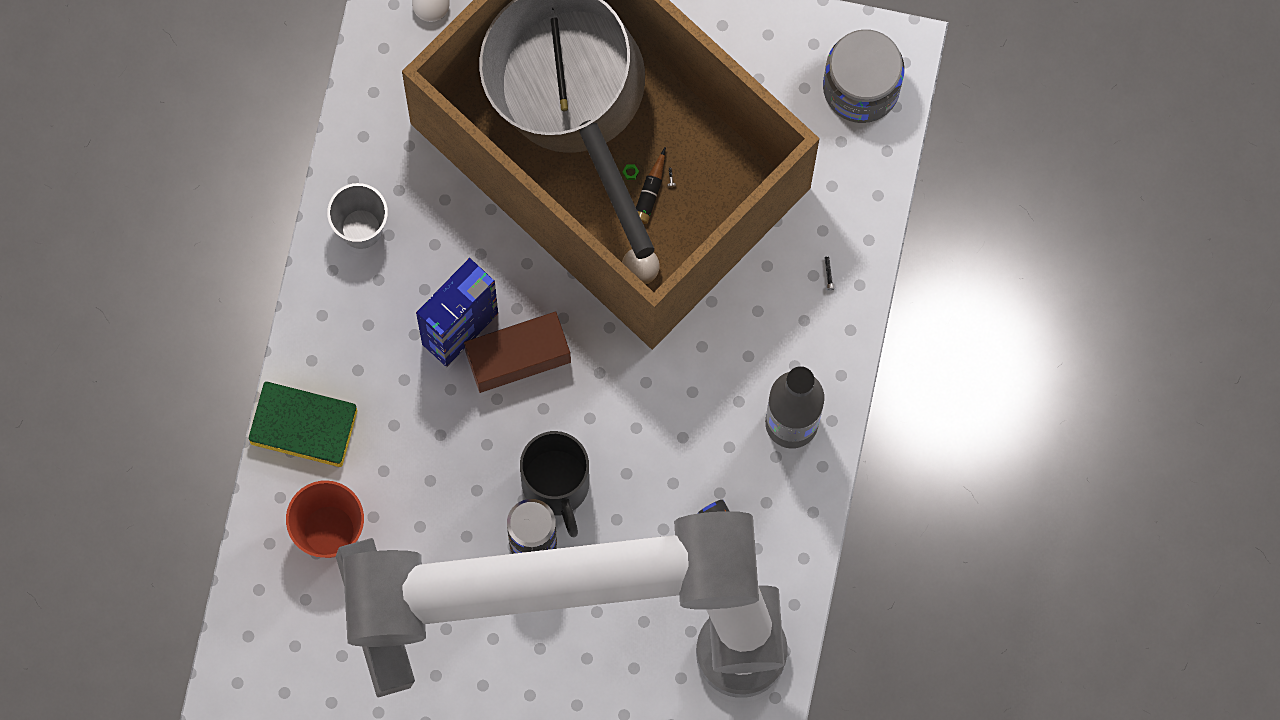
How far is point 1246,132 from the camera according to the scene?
5.838 metres

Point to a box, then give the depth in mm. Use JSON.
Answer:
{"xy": [457, 312], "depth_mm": 4856}

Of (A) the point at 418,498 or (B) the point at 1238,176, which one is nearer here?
(A) the point at 418,498

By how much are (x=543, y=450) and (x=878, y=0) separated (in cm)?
114.6

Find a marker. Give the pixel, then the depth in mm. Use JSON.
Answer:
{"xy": [650, 189], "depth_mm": 5037}

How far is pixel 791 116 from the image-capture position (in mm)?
4850

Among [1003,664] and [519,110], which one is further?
[1003,664]

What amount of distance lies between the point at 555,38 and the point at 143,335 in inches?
40.25

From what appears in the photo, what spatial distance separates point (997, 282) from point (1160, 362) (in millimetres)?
234

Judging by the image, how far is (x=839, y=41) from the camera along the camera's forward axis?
196.77 inches

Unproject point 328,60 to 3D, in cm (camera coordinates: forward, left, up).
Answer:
(584.9, 40.8, 39.3)

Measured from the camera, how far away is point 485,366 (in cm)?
496.0

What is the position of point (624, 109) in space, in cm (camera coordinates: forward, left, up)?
(493.0, 1.7, 27.7)

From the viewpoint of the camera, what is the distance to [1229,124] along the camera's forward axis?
5.840m

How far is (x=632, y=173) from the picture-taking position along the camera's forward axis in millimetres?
5059

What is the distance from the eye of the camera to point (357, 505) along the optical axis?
4.908 m

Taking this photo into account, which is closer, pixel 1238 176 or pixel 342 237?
pixel 342 237

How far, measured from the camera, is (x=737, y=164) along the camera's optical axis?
16.609ft

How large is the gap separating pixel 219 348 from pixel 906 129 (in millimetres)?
1121
